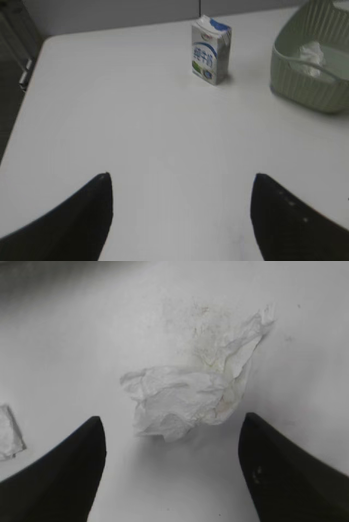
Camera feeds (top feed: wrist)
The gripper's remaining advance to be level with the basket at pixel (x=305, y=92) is 32.8 centimetres.
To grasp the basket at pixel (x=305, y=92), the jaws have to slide right.
